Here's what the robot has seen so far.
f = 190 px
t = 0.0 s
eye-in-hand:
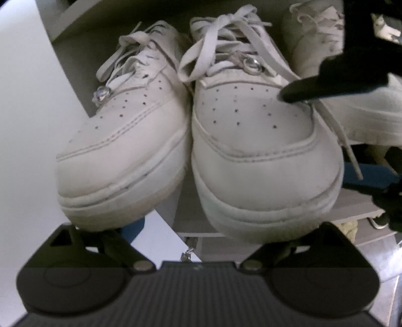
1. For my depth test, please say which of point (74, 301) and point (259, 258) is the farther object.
point (259, 258)
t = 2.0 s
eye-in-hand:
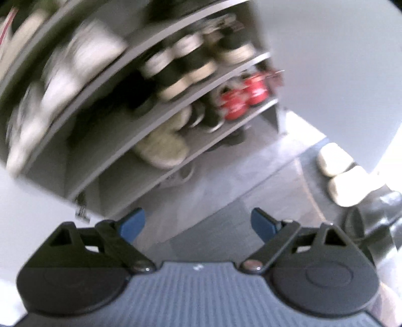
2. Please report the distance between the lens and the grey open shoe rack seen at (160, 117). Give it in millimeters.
501 mm
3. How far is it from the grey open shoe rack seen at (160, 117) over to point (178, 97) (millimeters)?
76 mm
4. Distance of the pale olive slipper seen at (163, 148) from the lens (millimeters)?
591 mm
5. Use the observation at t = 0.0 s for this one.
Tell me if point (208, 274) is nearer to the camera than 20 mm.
no
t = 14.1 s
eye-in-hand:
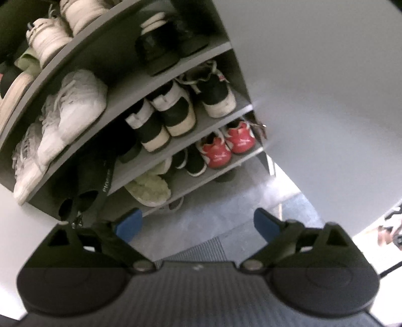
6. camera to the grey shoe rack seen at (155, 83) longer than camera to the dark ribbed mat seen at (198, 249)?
no
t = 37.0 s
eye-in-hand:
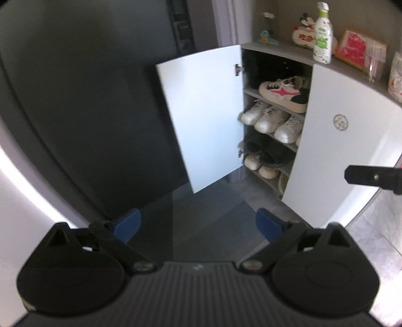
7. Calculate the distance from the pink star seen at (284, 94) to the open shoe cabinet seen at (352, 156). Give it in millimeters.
370 mm
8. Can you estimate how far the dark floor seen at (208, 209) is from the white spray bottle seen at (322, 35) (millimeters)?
1165 mm
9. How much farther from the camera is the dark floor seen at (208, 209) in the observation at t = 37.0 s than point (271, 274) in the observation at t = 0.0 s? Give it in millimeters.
1200 mm
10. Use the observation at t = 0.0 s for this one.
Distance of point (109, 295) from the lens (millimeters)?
44 mm
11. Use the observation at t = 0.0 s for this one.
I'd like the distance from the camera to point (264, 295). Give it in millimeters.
46 mm
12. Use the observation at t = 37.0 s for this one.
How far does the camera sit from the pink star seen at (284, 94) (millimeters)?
675 mm
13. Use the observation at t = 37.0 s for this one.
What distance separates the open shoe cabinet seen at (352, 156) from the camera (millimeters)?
503 mm
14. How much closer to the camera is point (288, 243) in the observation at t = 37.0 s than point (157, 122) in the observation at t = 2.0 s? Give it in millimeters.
431 mm
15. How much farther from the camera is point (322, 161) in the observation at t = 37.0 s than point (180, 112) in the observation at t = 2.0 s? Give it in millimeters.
97 mm
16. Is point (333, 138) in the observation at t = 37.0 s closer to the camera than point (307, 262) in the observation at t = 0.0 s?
no
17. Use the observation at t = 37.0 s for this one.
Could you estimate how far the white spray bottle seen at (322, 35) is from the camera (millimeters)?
393 mm
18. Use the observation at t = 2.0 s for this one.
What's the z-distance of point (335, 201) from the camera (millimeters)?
492 mm
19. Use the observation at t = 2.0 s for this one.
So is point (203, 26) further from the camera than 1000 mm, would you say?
no
